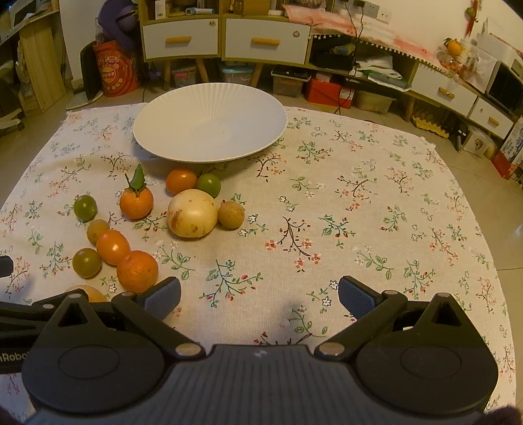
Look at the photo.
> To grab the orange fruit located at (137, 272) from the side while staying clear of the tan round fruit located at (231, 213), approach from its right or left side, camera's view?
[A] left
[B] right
[A] left
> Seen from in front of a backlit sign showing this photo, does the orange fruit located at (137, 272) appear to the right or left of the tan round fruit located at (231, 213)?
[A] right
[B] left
[B] left
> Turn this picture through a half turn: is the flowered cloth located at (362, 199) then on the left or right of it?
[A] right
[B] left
[B] left
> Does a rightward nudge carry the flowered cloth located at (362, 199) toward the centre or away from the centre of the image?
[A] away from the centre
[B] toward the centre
[A] away from the centre
